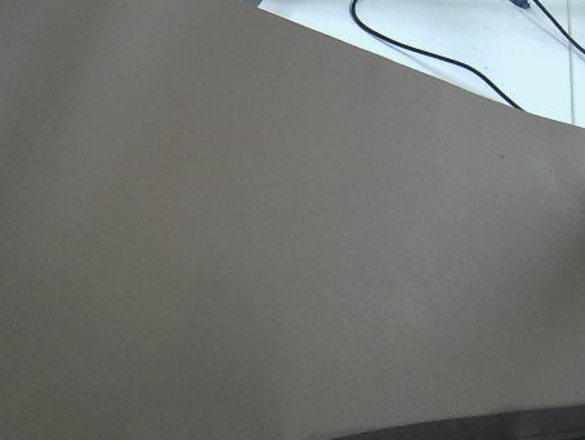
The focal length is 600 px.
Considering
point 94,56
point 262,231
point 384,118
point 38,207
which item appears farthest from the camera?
point 384,118

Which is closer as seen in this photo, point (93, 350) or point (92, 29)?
point (93, 350)

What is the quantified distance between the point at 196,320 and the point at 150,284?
2.4 centimetres

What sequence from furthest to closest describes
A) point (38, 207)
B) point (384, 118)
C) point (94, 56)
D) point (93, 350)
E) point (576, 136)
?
point (576, 136) > point (384, 118) > point (94, 56) > point (38, 207) > point (93, 350)

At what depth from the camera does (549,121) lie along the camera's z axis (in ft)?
1.210

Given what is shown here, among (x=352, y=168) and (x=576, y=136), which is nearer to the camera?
(x=352, y=168)

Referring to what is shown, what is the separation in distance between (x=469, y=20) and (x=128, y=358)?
0.493 meters

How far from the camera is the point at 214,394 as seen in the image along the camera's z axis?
0.222m

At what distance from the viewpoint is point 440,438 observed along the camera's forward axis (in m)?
0.239

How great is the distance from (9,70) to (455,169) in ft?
0.740

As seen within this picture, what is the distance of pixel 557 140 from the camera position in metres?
0.361

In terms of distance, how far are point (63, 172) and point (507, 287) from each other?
211 mm

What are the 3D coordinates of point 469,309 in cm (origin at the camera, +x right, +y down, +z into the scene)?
(8.1, 4.1, 27.8)

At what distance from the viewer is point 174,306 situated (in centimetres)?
23.6

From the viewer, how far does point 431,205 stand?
305 mm

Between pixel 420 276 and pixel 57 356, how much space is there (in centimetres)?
16.2

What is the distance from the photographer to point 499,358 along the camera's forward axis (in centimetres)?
26.9

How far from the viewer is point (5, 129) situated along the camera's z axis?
25.6 cm

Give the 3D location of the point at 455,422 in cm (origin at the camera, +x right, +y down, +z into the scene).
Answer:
(6.7, 8.3, 24.5)

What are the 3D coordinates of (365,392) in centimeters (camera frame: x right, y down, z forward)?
(2.9, 7.0, 24.1)

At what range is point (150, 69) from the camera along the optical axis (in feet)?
0.980

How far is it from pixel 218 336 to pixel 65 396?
62 millimetres

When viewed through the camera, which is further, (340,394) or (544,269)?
(544,269)
